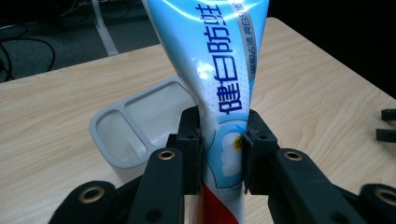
When the spot at 293,130 and the spot at 178,153 are compared by distance to the camera, the closer is the spot at 178,153.
In this image, the depth of the spot at 104,164 is roughly 28.6 centimeters.
The toothpaste tube @ 219,70 appears at a camera distance of 8.3 centimeters.
The spot at 47,37 appears at a camera distance of 138.4 centimeters.
